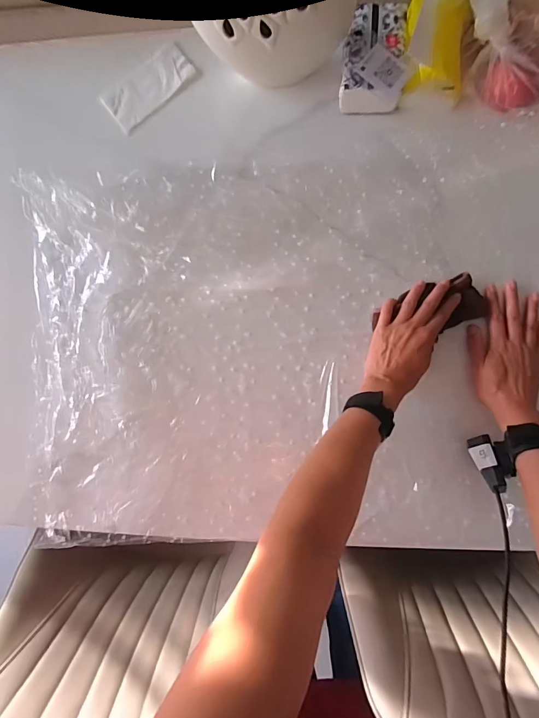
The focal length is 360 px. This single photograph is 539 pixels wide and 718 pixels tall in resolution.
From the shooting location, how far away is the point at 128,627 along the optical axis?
1.816 feet

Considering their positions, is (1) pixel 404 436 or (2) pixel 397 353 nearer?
(2) pixel 397 353

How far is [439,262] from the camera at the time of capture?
554 mm

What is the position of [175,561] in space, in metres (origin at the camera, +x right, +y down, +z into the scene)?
(-0.183, 0.394, 0.707)

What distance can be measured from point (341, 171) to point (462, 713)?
2.292 ft

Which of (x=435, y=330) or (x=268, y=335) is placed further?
(x=268, y=335)

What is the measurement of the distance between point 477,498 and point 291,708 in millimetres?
402

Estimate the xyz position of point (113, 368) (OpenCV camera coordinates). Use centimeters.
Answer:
(-25.0, 1.5, 58.3)

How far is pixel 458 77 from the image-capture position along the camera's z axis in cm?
54.4

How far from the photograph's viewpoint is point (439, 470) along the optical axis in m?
0.540

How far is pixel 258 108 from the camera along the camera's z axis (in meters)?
0.638

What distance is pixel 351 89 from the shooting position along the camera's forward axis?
1.782ft

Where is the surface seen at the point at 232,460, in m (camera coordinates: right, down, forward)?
(-0.057, 0.155, 0.556)

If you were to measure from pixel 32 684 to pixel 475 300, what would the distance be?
81.2cm

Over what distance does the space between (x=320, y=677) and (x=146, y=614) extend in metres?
0.419

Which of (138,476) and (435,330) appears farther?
(138,476)

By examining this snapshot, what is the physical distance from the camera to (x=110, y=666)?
19.82 inches

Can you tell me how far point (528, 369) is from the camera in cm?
51.1

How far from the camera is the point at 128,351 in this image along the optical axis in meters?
0.582

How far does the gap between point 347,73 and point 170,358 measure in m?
0.508

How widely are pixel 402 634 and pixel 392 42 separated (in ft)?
2.756
